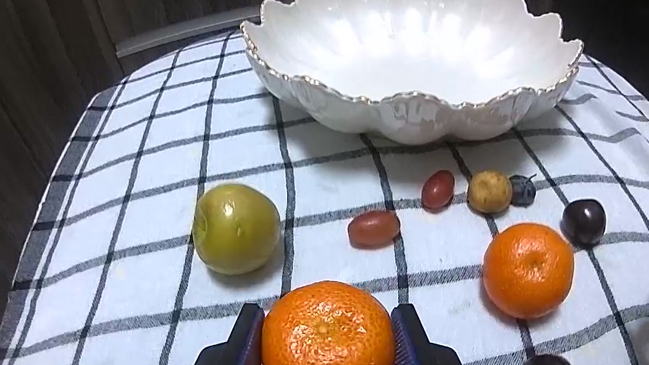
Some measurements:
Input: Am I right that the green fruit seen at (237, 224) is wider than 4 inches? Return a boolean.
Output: false
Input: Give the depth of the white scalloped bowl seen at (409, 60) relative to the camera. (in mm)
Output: 344 millimetres
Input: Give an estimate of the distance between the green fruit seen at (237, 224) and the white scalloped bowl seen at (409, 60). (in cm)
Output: 25.9 centimetres
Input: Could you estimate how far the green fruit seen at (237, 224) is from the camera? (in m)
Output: 0.179 metres
